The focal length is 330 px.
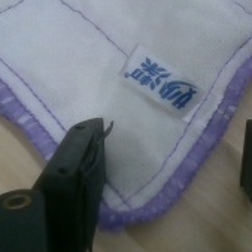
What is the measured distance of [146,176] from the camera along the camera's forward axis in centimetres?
9.3

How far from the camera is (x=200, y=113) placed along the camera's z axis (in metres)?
0.11

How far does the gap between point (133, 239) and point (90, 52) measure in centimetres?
6.4

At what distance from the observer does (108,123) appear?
10.0cm

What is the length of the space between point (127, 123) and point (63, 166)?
0.100 feet

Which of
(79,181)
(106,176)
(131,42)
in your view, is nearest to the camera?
(79,181)

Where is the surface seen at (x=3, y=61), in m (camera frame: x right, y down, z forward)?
(-0.048, -0.025, 0.129)

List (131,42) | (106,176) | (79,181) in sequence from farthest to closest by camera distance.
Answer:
(131,42), (106,176), (79,181)

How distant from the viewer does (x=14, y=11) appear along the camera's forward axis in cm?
13.7

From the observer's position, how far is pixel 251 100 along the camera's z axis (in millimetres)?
117

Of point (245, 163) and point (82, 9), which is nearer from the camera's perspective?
point (245, 163)

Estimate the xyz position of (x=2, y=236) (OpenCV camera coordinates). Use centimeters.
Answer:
(-2.1, 1.9, 5.7)

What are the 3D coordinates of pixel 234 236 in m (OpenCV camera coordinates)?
(0.035, 0.035, 0.101)

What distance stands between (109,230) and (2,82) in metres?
0.07

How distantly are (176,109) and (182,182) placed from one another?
0.083 feet

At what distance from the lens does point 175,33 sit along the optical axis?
111 mm

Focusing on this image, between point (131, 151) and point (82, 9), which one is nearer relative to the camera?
point (131, 151)

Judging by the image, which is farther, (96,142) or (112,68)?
(112,68)

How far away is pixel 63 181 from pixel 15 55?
3.11 inches

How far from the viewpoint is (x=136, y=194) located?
0.315 ft

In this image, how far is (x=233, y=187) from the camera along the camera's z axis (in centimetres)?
10.7

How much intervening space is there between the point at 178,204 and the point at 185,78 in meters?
0.04

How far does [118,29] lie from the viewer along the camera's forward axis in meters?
0.12
